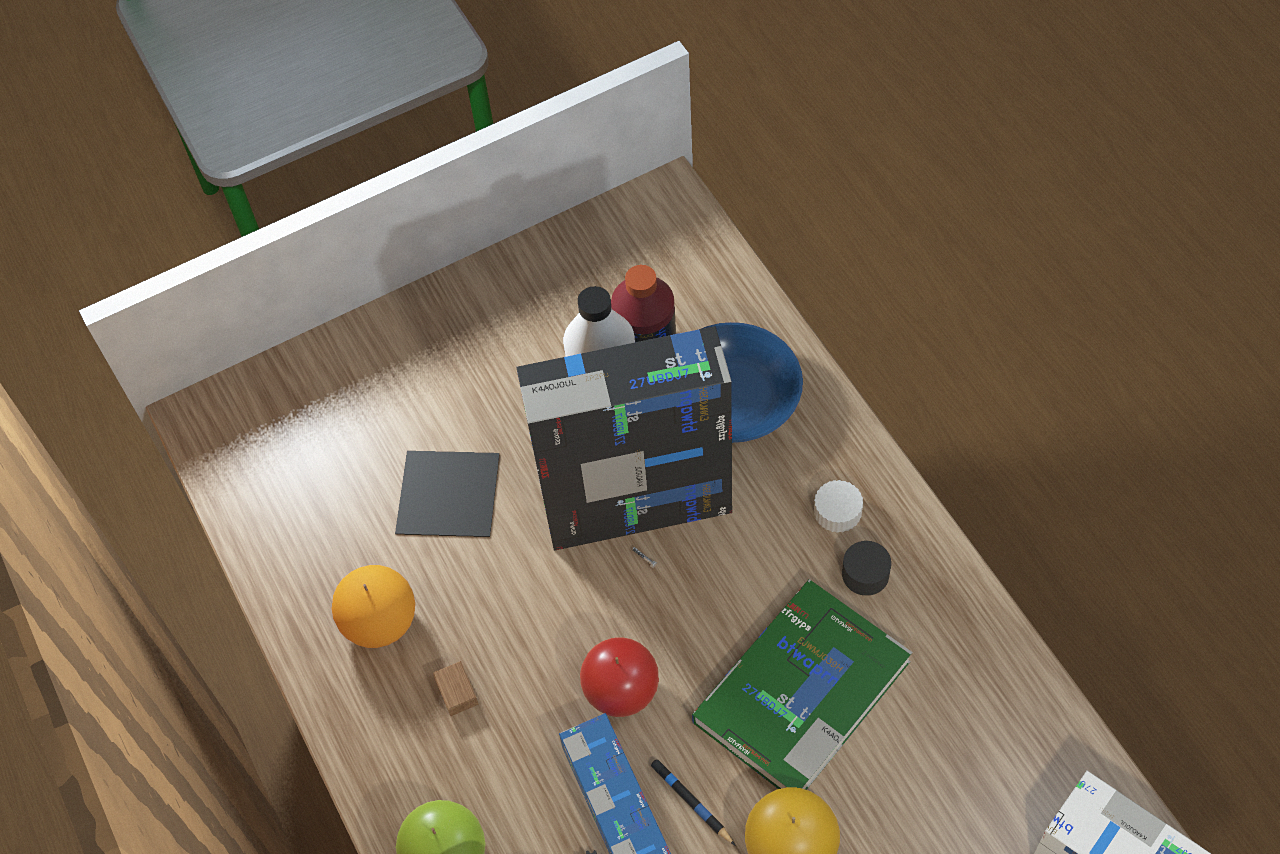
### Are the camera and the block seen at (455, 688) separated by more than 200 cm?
no

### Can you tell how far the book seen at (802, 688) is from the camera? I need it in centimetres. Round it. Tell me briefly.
Depth: 156 cm.

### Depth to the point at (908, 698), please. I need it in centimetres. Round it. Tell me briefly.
Estimated at 157 cm.

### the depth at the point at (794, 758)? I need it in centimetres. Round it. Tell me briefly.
Depth: 153 cm.

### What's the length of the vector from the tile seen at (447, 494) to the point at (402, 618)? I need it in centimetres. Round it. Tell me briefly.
Estimated: 16 cm.

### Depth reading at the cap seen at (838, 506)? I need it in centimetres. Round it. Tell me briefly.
Depth: 165 cm.

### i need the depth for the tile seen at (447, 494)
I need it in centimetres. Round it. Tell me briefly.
Estimated at 170 cm.

